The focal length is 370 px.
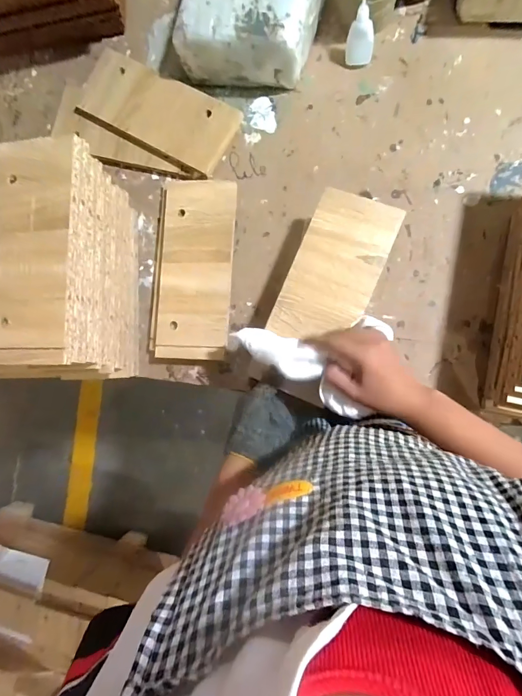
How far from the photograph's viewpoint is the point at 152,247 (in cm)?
65.7

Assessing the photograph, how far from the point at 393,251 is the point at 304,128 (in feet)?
0.857

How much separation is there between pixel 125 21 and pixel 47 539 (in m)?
1.798

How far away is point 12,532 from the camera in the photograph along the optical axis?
151.6 centimetres

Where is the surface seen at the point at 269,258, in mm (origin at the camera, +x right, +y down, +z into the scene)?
(14, -151, 616)

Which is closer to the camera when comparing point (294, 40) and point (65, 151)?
point (65, 151)

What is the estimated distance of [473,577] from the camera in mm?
196

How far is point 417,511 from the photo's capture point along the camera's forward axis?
240mm

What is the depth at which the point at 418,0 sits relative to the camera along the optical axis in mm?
606

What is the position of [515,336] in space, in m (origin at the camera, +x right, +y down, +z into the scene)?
(0.332, -0.016, 0.477)

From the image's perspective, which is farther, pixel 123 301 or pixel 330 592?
pixel 123 301

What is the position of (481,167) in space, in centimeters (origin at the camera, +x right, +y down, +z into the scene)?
(34.3, -28.1, 57.1)

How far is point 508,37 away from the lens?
0.595 meters

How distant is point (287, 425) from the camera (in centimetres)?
51.2

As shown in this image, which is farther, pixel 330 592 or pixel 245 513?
pixel 245 513

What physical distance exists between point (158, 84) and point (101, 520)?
1.596 m

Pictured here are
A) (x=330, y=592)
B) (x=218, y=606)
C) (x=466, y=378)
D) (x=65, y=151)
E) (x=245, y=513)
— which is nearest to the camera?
(x=330, y=592)

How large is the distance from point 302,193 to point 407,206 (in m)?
0.170

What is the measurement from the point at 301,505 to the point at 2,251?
48.3 cm

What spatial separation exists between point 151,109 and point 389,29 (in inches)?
16.57

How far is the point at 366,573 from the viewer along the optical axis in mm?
202

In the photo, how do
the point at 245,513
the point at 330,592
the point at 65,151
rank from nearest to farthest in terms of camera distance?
1. the point at 330,592
2. the point at 245,513
3. the point at 65,151

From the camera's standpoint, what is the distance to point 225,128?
63.1 cm
